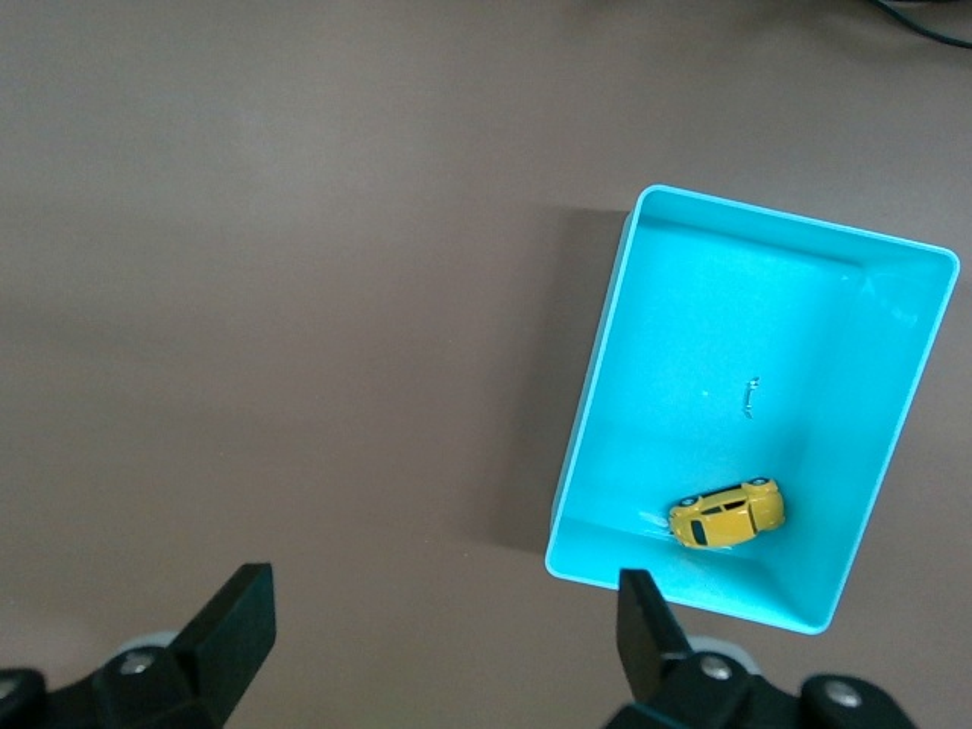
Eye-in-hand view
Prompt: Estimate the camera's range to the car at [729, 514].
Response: 53.8 centimetres

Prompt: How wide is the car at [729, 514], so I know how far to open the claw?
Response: 5.1 centimetres

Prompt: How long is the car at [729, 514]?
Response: 10.6 centimetres

